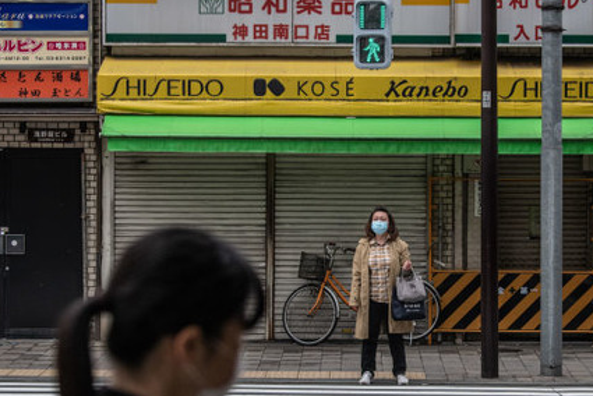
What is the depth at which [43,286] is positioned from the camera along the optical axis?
64.5 feet

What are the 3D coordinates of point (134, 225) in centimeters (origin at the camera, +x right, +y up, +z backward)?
(-226, -38, -1948)

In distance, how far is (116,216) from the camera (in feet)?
64.1

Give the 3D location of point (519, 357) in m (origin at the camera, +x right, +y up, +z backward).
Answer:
(2.93, -2.10, -17.91)

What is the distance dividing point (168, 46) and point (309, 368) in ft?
17.3

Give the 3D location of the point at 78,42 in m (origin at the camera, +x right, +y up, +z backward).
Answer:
(-3.01, 2.16, -19.44)

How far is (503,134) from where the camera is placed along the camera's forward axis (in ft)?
59.9

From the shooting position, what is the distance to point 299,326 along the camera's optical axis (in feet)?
63.3

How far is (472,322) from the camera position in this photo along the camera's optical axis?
752 inches

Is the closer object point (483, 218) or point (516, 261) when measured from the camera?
point (483, 218)

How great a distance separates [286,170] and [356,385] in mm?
4897

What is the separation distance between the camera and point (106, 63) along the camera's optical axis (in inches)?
753

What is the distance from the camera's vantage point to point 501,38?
19.0m

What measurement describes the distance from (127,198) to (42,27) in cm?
265

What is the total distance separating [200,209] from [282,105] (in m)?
2.01

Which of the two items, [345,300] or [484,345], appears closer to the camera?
[484,345]

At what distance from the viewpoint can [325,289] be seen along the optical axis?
1900 cm

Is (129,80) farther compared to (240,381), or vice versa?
(129,80)

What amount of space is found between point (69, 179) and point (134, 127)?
1646 millimetres

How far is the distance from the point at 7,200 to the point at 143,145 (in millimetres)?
2363

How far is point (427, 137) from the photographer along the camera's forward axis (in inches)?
715
